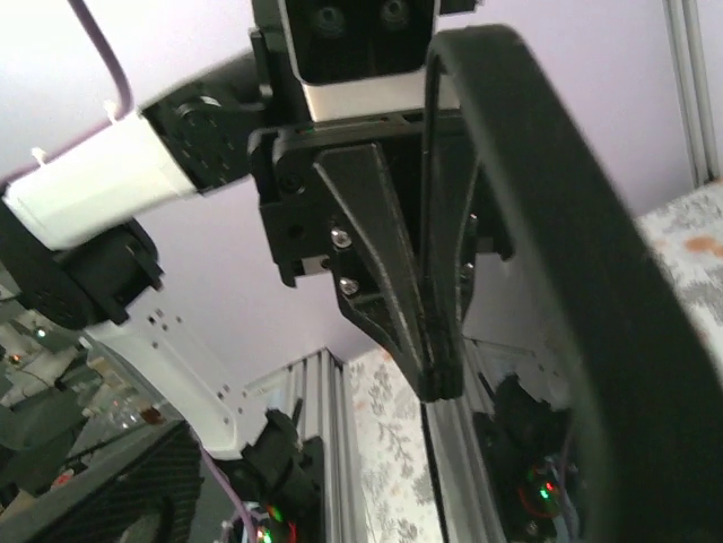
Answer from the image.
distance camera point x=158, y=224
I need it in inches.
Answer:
30.1 in
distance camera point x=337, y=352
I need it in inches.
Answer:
35.6 in
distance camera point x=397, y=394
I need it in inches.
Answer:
27.8 in
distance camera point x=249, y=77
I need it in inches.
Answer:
10.0 in
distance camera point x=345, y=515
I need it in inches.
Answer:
22.8 in
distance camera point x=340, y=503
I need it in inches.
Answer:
23.5 in
